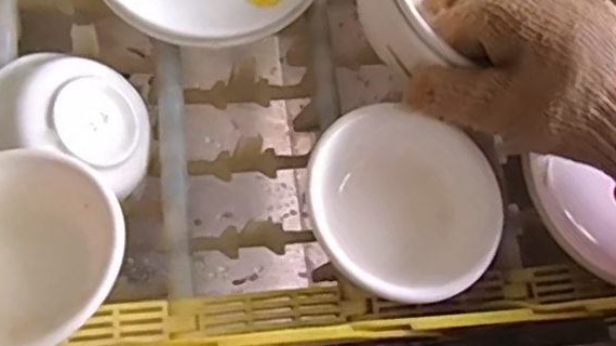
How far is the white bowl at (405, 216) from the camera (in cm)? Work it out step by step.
Edges: (405, 105), (405, 304)
Actual size ≈ 11.7 cm
Apparent size = 304 - 105 = 199 px
Focal length ≈ 680 px
Depth = focal length · actual size / apparent size = 680 · 11.7 / 199 = 40.0 cm
